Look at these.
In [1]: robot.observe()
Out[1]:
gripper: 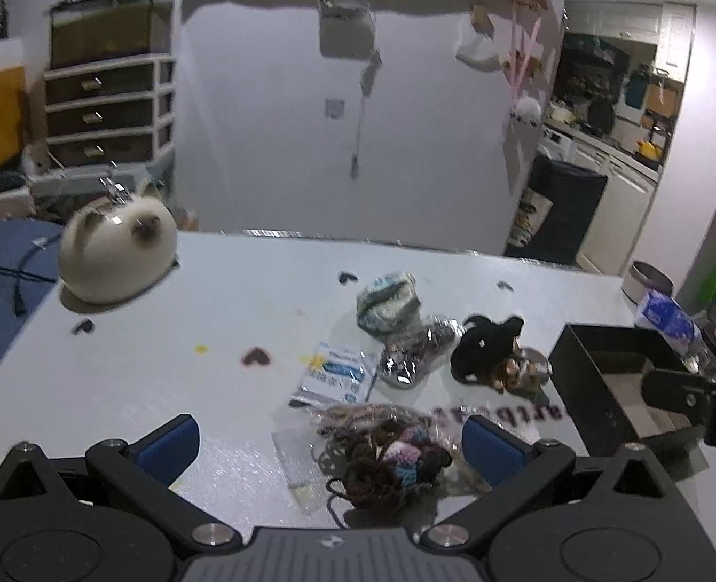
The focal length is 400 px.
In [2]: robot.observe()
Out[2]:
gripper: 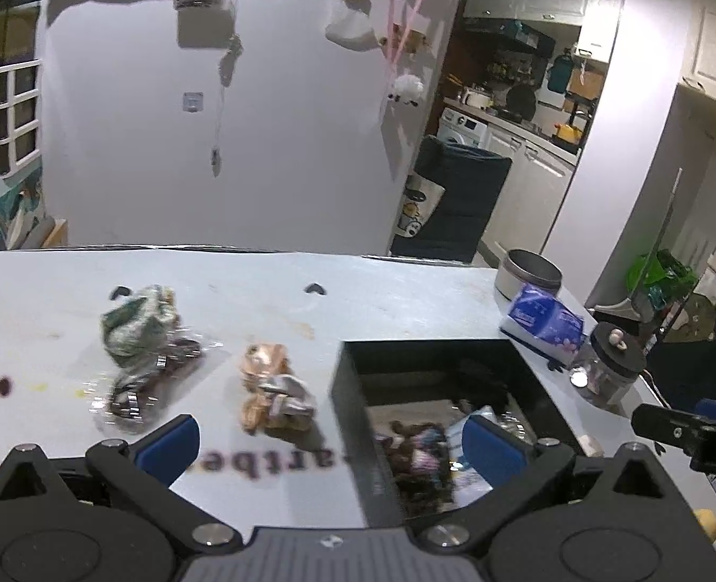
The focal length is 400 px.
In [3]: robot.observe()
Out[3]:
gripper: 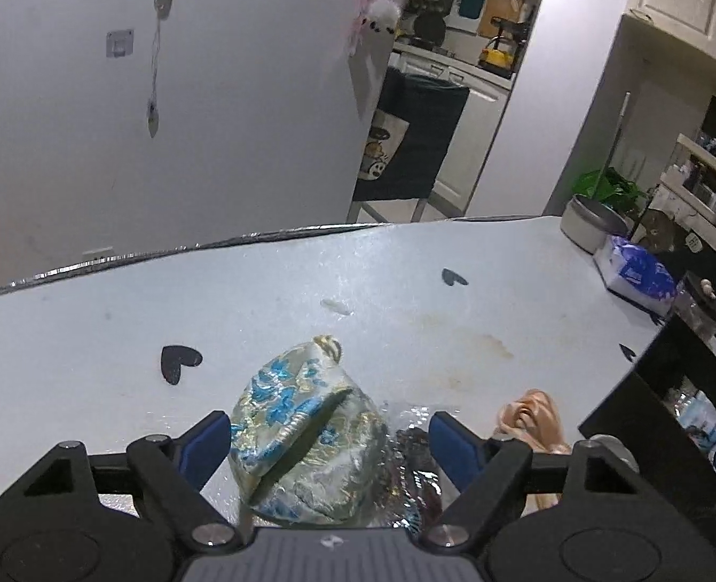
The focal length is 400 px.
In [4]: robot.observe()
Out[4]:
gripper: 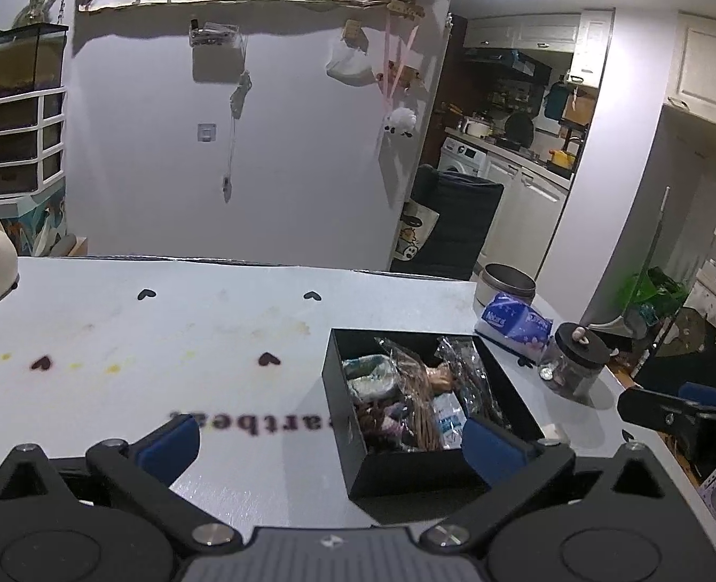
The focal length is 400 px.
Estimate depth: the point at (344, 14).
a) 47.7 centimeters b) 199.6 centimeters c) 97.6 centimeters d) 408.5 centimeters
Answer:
c) 97.6 centimeters
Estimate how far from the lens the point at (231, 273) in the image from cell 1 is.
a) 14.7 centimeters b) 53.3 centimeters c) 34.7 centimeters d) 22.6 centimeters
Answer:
b) 53.3 centimeters
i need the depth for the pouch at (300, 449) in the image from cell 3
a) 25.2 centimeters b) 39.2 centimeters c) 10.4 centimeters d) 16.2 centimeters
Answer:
d) 16.2 centimeters
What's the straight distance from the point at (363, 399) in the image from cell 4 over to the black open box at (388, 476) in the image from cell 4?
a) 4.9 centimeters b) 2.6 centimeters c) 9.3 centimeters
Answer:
c) 9.3 centimeters
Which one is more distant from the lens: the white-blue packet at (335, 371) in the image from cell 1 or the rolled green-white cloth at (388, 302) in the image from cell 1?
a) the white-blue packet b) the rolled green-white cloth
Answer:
b) the rolled green-white cloth
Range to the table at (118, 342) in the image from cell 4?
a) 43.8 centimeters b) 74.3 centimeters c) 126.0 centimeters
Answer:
a) 43.8 centimeters
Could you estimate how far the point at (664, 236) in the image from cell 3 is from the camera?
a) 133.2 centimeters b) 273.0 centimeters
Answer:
a) 133.2 centimeters
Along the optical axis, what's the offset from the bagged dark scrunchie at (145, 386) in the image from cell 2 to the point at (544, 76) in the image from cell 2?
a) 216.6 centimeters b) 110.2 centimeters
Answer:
a) 216.6 centimeters
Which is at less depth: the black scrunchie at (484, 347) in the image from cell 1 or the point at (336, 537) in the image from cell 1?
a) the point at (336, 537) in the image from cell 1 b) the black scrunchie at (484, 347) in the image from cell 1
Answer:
a) the point at (336, 537) in the image from cell 1
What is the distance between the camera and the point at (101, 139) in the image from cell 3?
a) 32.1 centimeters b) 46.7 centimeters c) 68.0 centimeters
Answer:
c) 68.0 centimeters
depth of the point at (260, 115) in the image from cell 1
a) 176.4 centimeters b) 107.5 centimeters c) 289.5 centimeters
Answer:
b) 107.5 centimeters
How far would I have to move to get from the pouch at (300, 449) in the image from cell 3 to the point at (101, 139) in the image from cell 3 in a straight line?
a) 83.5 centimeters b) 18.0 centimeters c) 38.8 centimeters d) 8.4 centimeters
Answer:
a) 83.5 centimeters
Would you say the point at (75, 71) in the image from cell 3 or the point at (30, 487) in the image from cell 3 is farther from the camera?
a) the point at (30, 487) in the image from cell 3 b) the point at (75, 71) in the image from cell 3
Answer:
b) the point at (75, 71) in the image from cell 3
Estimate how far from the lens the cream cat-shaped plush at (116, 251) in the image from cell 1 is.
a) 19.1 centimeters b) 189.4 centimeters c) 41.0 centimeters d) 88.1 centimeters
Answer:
c) 41.0 centimeters
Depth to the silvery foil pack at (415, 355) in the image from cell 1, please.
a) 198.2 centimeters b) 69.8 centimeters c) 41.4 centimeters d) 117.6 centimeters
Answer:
c) 41.4 centimeters
